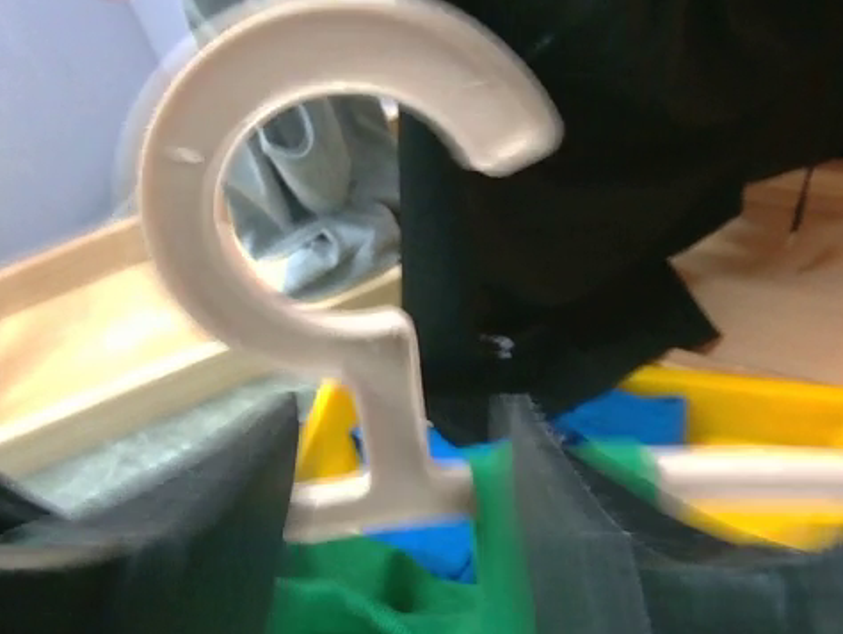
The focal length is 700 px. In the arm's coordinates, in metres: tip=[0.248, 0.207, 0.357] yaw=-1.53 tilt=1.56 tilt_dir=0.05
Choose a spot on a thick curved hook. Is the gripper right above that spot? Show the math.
Thick curved hook: pixel (303, 43)
Spot straight below the gripper: (438, 480)
Error right in the picture ≈ 0.002 m
Error up in the picture ≈ 0.025 m
Picture right, in the arm's axes = (cos(yaw), sin(yaw)) = (cos(-1.53), sin(-1.53)) = (0.041, -0.999)
Picture up, in the arm's axes = (-sin(yaw), cos(yaw)) = (0.999, 0.041)
Move = error right × picture right + error up × picture up = 0.002 × (0.041, -0.999) + 0.025 × (0.999, 0.041) = (0.025, -0.001) m
Goal = tip + move = (0.248, 0.207) + (0.025, -0.001) = (0.273, 0.206) m
Distance to move = √(0.025² + (-0.001)²) = 0.025 m
Lined up (within 0.02 m)? 0.025 ≥ 0.02, so no
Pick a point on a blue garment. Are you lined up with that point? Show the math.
Blue garment: pixel (619, 415)
Spot straight below the gripper: (438, 480)
Error right in the picture ≈ 0.062 m
Error up in the picture ≈ 0.177 m
Picture right, in the arm's axes = (cos(yaw), sin(yaw)) = (cos(-1.53), sin(-1.53)) = (0.041, -0.999)
Picture up, in the arm's axes = (-sin(yaw), cos(yaw)) = (0.999, 0.041)
Move = error right × picture right + error up × picture up = 0.062 × (0.041, -0.999) + 0.177 × (0.999, 0.041) = (0.179, -0.055) m
Goal = tip + move = (0.248, 0.207) + (0.179, -0.055) = (0.427, 0.152) m
Distance to move = √(0.179² + (-0.055)²) = 0.187 m
Lined up (within 0.02 m)? 0.187 ≥ 0.02, so no
